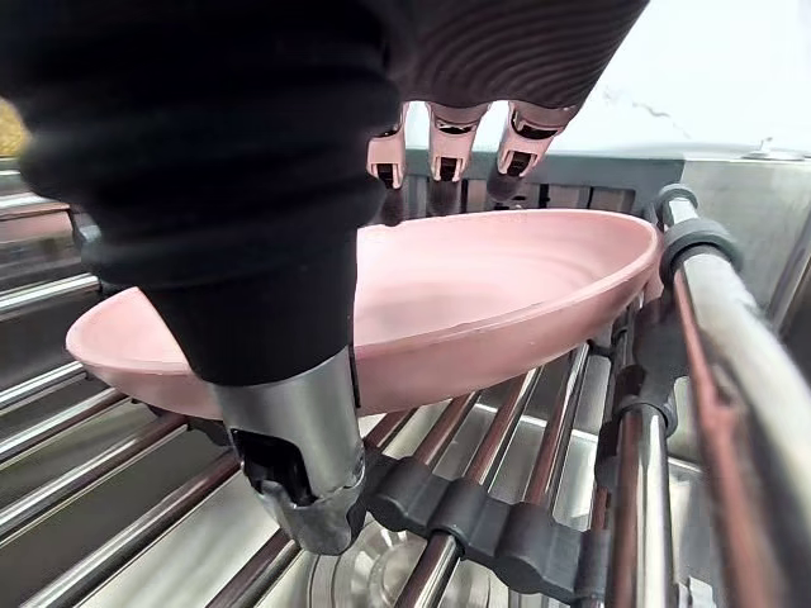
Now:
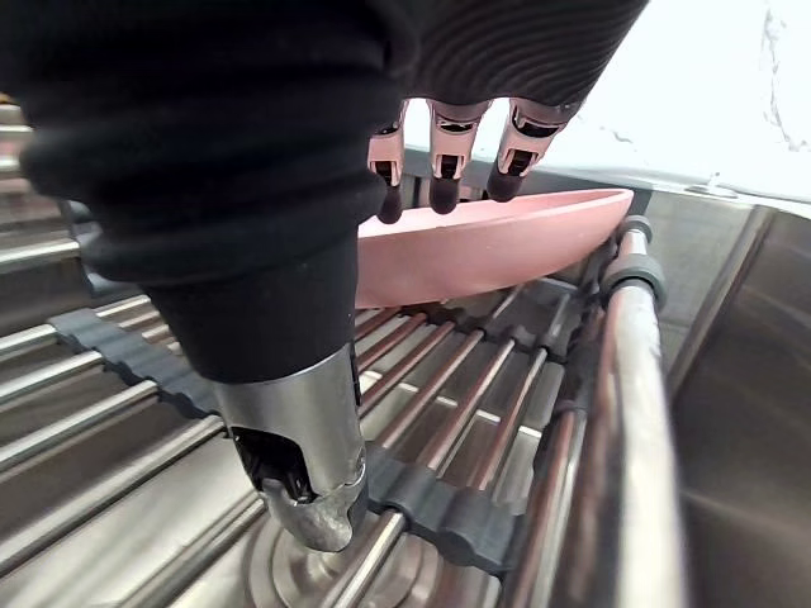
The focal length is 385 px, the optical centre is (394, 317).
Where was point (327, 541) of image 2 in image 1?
on the gripper
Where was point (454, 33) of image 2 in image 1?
on the gripper
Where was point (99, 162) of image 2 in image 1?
on the gripper
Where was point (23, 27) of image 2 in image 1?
on the gripper
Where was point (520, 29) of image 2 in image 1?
on the gripper
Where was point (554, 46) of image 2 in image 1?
on the gripper
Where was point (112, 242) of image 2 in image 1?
on the gripper
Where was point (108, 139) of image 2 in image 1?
on the gripper
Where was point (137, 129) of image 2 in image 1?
on the gripper
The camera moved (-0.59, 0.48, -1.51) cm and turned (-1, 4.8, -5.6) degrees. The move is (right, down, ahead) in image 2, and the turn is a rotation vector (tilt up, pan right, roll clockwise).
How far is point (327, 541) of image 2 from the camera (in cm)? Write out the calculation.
Same point in image 1: it moves with the camera, so can't triangulate
Depth ≈ 9.1 cm
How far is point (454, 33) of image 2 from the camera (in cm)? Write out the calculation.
Same point in image 1: it moves with the camera, so can't triangulate
Depth ≈ 6.8 cm
